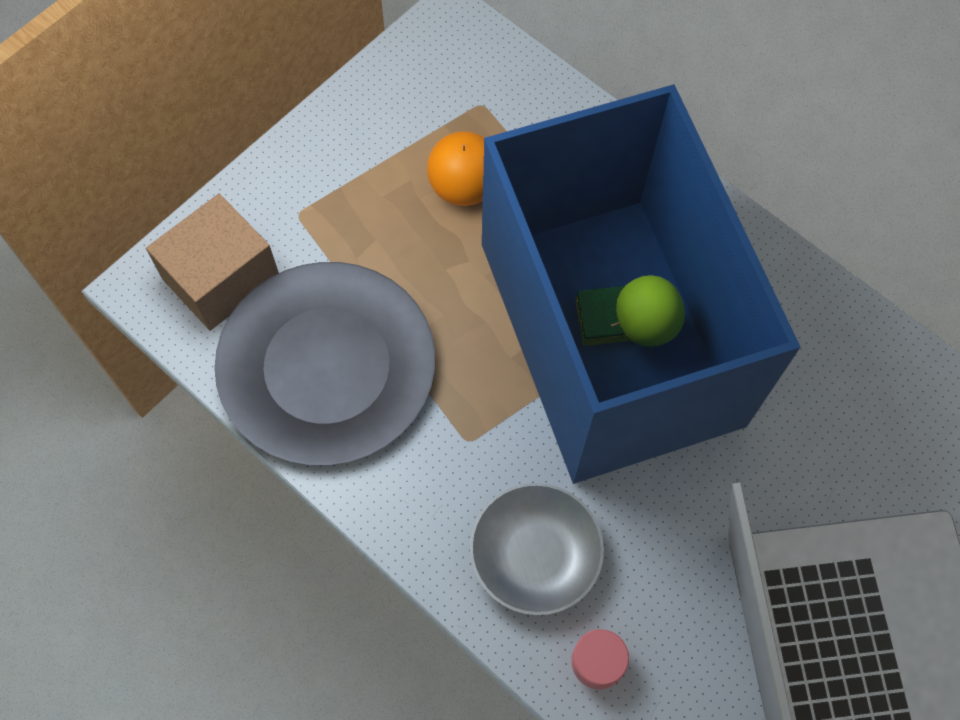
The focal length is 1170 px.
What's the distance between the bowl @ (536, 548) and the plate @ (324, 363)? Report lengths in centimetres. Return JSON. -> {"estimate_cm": 31}
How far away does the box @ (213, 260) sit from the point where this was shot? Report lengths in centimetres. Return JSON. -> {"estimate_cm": 124}
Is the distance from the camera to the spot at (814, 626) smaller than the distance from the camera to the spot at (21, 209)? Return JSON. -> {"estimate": true}
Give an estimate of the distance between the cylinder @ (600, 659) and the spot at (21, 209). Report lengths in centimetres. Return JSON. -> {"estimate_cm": 84}
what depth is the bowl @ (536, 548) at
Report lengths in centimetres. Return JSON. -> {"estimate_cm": 120}
